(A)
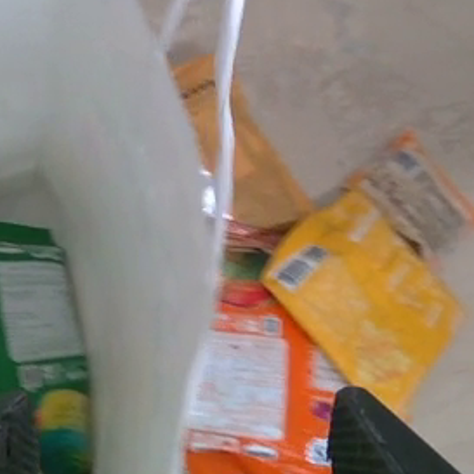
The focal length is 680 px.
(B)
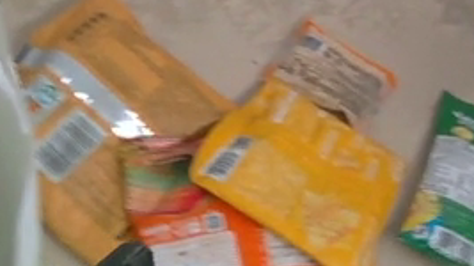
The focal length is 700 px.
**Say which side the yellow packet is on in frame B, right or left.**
right

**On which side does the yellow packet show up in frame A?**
right

